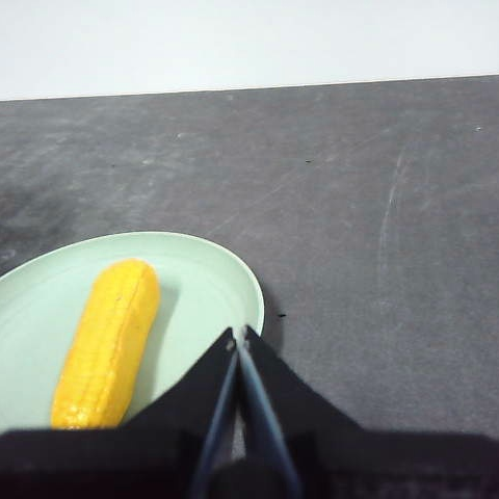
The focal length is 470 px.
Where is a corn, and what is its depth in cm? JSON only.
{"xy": [98, 378], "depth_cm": 23.5}
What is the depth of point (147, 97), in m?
0.788
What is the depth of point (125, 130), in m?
0.653
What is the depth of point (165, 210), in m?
0.453
